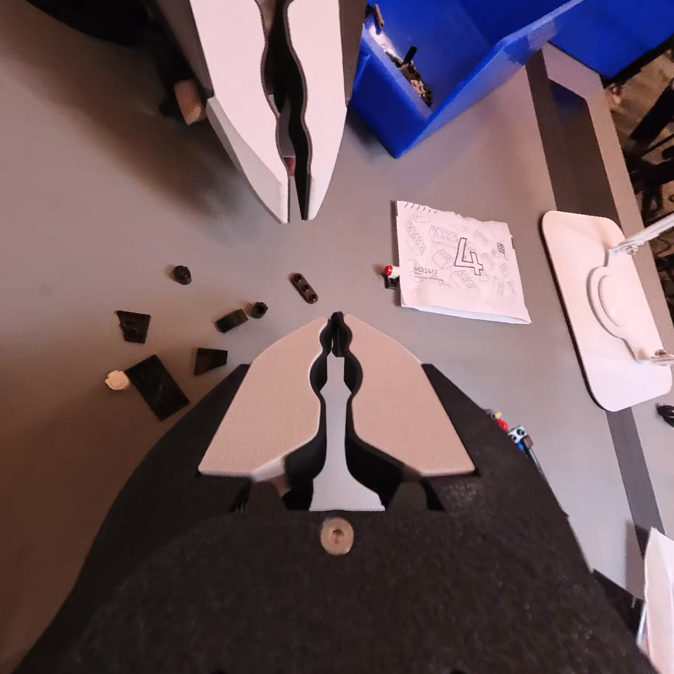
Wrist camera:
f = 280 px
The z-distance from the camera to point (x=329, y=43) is 12.7 centimetres.
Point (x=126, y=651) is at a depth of 3.8 centimetres.
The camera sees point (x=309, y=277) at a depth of 20.0 centimetres.
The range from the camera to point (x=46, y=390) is 13.6 centimetres.
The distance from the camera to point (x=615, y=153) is 43.1 centimetres.
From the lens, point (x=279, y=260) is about 19.4 centimetres away.
